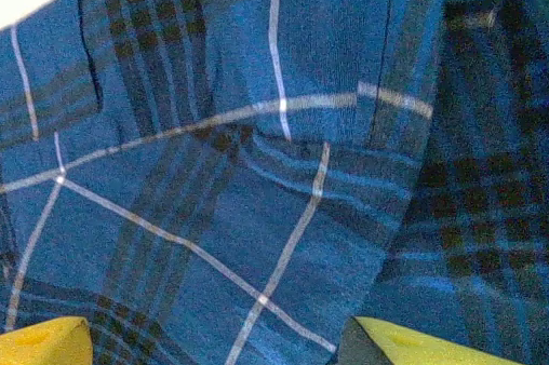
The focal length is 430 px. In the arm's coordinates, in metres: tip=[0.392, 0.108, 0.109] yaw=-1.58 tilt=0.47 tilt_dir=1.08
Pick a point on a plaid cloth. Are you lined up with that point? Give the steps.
Plaid cloth: pixel (260, 137)
Where the gripper would land: (298, 232)
Gap right in the image ~ -0.017 m
Gap up in the image ~ 0.034 m
Image right, in the arm's axes = (cos(yaw), sin(yaw)) = (cos(-1.58), sin(-1.58)) = (-0.009, -1.000)
Image up, in the arm's axes = (-sin(yaw), cos(yaw)) = (1.000, -0.009)
Move = gap right * image right + gap up * image up = -0.017 * (-0.009, -1.000) + 0.034 * (1.000, -0.009) = (0.034, 0.017) m
New position = tip + move = (0.392, 0.108) + (0.034, 0.017) = (0.426, 0.125) m
Length of the move = sqrt(0.034**2 + 0.017**2) = 0.038 m
Lined up (within 0.02 m)? 0.038 >= 0.02, so no
